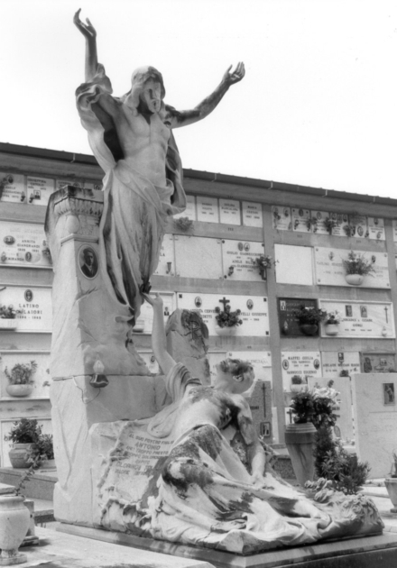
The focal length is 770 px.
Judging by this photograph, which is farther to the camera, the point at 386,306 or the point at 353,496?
the point at 386,306

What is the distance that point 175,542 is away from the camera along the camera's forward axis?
4.76 metres

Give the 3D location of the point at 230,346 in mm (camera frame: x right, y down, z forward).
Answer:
(653, 1279, 15664)

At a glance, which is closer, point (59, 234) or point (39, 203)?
point (59, 234)

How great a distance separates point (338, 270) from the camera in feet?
57.8

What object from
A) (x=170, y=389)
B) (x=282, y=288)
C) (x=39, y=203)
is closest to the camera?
(x=170, y=389)

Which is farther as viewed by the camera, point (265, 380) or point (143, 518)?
point (265, 380)

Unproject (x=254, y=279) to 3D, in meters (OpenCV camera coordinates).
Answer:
(1.21, -0.11, 16.44)

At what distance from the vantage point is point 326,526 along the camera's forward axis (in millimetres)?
4656

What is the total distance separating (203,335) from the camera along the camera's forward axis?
6.83m

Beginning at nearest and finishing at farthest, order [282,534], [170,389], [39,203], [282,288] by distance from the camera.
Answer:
[282,534] → [170,389] → [39,203] → [282,288]

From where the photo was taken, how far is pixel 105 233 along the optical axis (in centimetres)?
641

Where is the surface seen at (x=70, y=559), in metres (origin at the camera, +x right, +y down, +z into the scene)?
(-0.78, 1.68, 4.68)

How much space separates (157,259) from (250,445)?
1983mm

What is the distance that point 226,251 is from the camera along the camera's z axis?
53.4 feet

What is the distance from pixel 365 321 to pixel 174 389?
12192mm

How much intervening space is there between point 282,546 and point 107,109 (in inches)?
149

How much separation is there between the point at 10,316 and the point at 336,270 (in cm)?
770

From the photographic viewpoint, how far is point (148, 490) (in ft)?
17.2

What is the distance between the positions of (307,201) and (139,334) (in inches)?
209

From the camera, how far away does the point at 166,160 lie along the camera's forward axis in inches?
275

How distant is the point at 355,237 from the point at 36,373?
27.5 ft

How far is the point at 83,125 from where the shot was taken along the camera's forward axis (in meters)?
6.51
